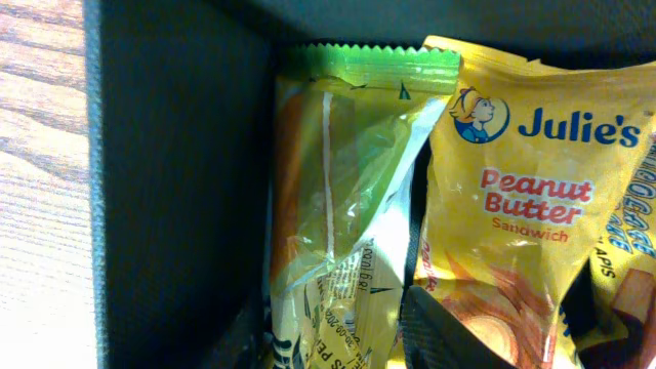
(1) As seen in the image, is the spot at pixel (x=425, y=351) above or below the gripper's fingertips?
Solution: below
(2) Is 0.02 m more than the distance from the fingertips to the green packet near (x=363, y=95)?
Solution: no
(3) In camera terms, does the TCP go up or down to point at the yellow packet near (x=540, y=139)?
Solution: up
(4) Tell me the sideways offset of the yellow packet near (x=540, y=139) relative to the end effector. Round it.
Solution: 0.05 m to the right
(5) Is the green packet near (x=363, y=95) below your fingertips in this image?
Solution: no
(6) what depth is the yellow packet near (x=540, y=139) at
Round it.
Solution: about 0.08 m
